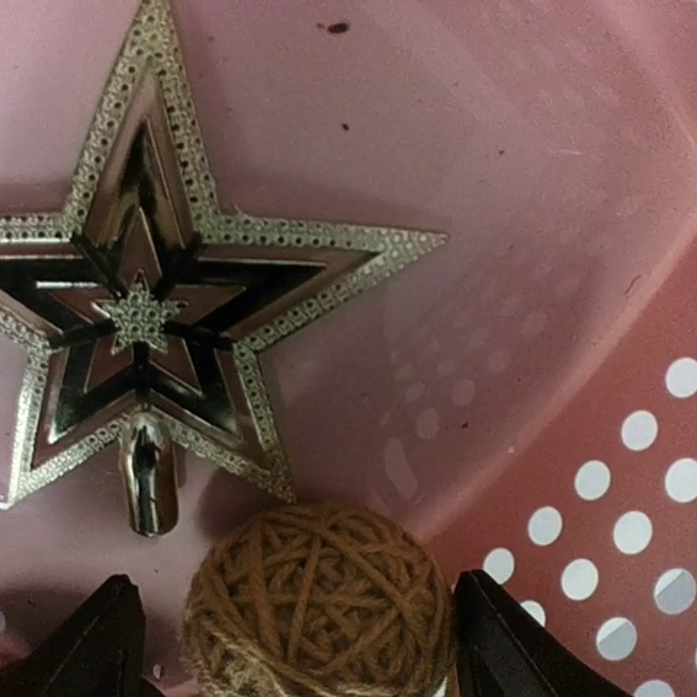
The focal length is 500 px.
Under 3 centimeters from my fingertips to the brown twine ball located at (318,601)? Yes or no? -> yes
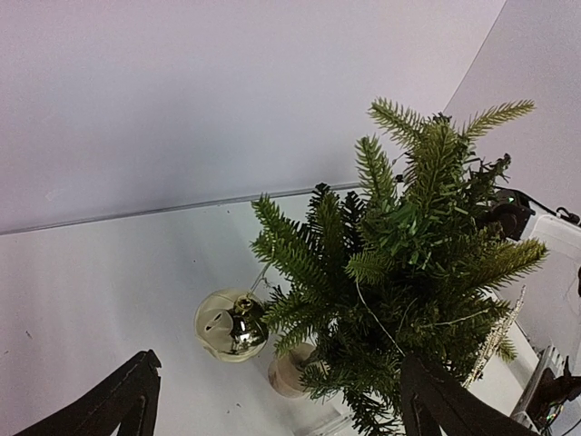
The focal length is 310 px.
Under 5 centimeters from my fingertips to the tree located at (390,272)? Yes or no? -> no
